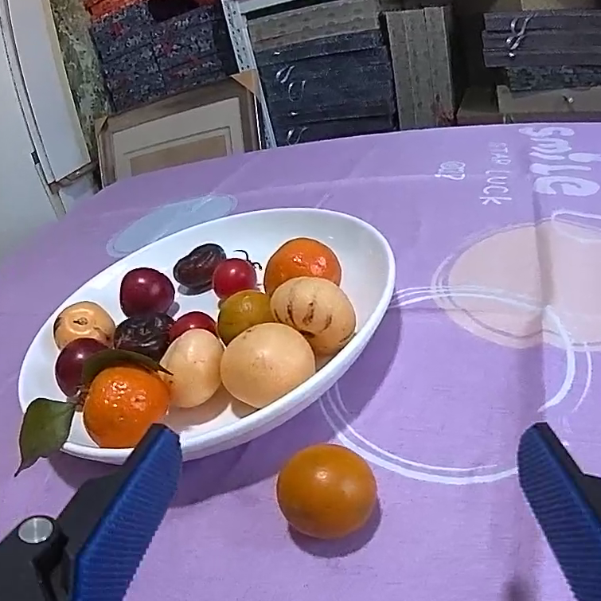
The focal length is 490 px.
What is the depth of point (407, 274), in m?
0.35
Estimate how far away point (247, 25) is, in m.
1.29
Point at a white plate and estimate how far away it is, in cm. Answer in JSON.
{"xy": [207, 440], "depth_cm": 19.5}
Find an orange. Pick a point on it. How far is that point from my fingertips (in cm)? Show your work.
Where the fingertips would meet: at (351, 437), depth ≈ 12.9 cm
Orange: at (326, 491), depth ≈ 17.1 cm
Forward = object depth − fingertip depth = 17.1 − 12.9 = 4.2 cm
Right of the fingertips ≈ -0.9 cm
Down from the fingertips ≈ 3.3 cm
Straight-line distance = √(forward² + right² + down²) = √(4.2² + (-0.9)² + 3.3²) = 5.4 cm
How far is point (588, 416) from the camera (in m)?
0.21
